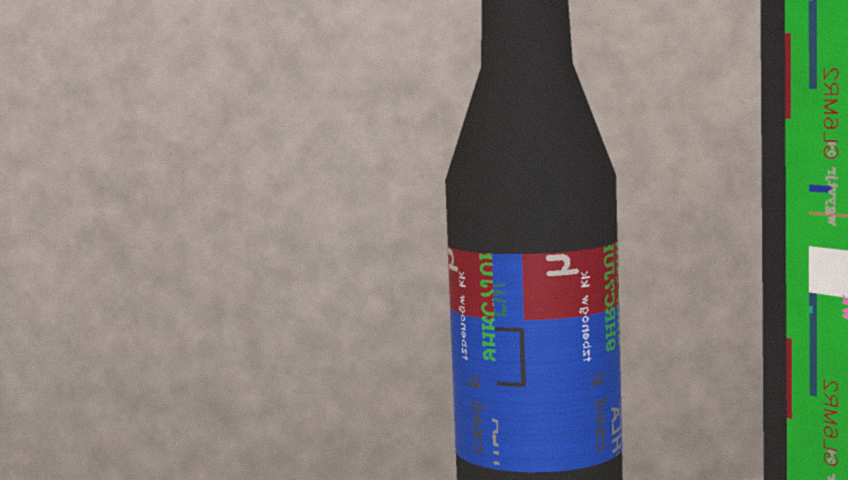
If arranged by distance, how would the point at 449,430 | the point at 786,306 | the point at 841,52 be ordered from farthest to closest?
1. the point at 449,430
2. the point at 786,306
3. the point at 841,52

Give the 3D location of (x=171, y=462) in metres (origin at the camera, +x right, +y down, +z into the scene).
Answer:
(-0.561, 0.494, 2.945)

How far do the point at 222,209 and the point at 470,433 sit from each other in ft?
7.950

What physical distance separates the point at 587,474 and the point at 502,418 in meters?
0.035

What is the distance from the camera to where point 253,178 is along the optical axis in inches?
110.91

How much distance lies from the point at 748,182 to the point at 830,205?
2.335 metres

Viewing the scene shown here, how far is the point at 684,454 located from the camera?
2.728 m

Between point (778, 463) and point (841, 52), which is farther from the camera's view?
point (778, 463)

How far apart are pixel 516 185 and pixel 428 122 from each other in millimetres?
2303

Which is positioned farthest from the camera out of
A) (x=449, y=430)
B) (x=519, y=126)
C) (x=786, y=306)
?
(x=449, y=430)

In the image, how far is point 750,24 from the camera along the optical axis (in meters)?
2.586

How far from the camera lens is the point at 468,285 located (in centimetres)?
45.3

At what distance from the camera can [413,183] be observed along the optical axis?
275.4 centimetres

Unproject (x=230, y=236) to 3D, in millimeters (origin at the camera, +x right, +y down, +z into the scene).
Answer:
(-415, -8, 2845)

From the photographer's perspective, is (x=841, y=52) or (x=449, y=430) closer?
(x=841, y=52)

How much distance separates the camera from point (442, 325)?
2.785 meters

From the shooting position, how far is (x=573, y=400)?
0.449 meters

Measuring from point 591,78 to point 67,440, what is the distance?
141.5cm

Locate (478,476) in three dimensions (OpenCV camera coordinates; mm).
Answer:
(19, 82, 461)

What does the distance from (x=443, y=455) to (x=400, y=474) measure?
105mm

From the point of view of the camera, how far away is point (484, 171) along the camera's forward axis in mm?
444

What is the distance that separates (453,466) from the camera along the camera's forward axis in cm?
282.4
